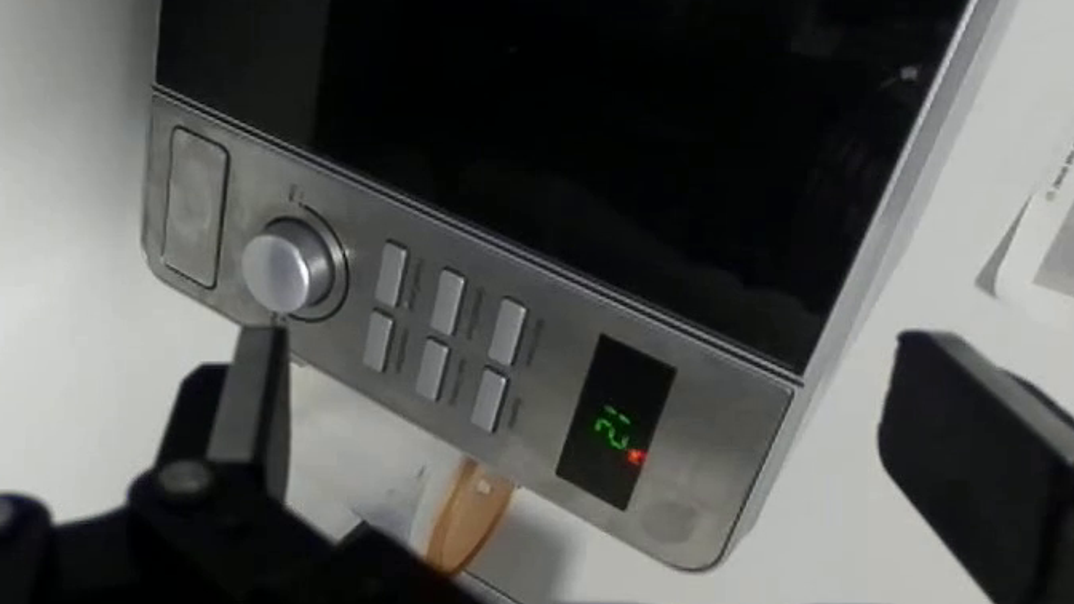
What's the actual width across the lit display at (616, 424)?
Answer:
2.2cm
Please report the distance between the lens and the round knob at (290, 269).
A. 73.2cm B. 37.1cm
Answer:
B. 37.1cm
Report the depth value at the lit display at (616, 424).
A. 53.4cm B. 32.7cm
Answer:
B. 32.7cm
